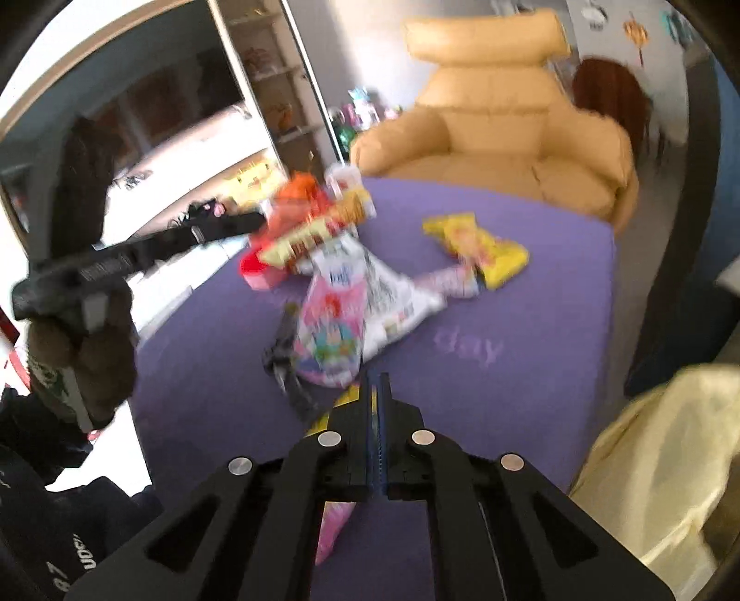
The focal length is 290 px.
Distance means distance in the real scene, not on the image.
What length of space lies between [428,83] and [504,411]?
46.67 inches

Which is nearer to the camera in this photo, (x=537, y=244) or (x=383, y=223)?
(x=537, y=244)

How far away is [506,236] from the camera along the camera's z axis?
32.8 centimetres

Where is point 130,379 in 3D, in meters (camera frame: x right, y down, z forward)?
(-0.184, 0.053, 0.157)

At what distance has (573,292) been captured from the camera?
245mm

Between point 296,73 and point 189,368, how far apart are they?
2.026 meters

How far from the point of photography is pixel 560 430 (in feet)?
0.544

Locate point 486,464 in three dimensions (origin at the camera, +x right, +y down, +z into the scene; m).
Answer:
(0.034, 0.045, 0.070)

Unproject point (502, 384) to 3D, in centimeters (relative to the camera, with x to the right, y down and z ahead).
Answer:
(10.6, 5.9, 20.7)

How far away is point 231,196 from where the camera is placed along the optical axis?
5.474 feet

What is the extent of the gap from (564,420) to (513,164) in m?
0.660

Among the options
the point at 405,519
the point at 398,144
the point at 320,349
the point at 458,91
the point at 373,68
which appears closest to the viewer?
the point at 405,519

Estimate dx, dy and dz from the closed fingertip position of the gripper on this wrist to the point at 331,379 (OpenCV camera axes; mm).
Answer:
(-34, 21, 105)

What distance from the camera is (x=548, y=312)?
0.239 m

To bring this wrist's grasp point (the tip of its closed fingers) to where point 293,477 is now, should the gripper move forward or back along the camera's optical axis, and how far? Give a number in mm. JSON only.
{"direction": "back", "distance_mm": 69}

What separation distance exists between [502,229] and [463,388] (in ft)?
0.760

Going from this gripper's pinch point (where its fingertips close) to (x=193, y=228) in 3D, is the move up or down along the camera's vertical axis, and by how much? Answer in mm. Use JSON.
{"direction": "up", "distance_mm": 79}

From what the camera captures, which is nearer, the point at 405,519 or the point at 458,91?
the point at 405,519

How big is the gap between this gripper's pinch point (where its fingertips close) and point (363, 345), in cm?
11.0

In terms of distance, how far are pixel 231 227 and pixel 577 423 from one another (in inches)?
10.64

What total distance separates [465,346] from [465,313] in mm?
39

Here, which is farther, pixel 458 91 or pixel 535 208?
pixel 458 91

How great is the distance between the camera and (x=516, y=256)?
0.279m

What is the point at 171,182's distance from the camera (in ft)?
4.234

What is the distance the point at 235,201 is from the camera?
1707 mm

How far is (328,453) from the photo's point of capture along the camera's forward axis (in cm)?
7.1

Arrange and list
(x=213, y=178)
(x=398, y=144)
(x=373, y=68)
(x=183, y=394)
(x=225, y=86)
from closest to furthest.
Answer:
(x=183, y=394)
(x=398, y=144)
(x=225, y=86)
(x=213, y=178)
(x=373, y=68)
